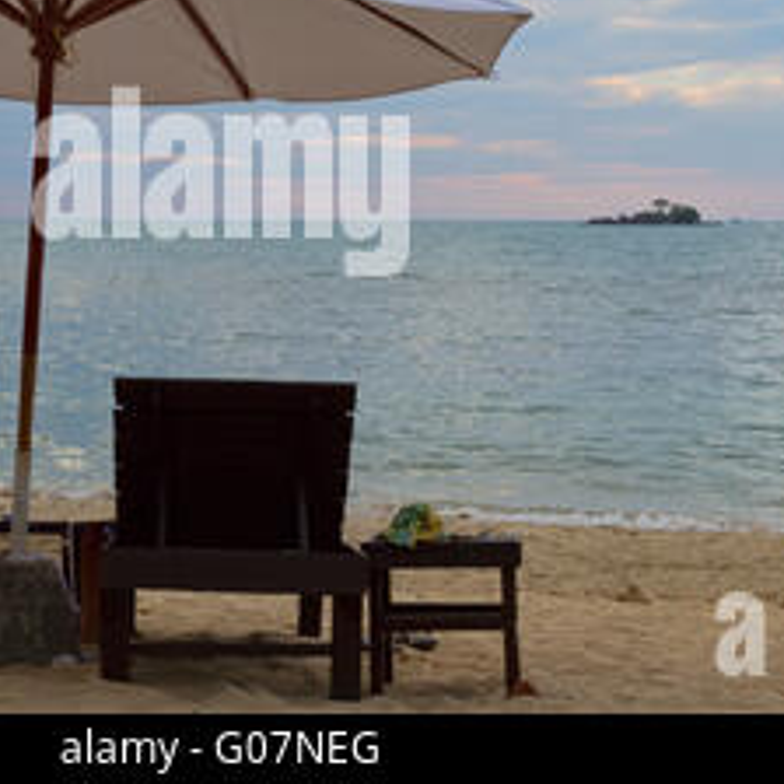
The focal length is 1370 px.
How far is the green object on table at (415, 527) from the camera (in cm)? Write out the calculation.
Edge pixels: (382, 532), (442, 532)
Real size: about 19.7 cm
Apparent size = 442 - 382 = 60 px
Depth = focal length * real size / apparent size = 1370 * 19.7 / 60 = 449.8 cm
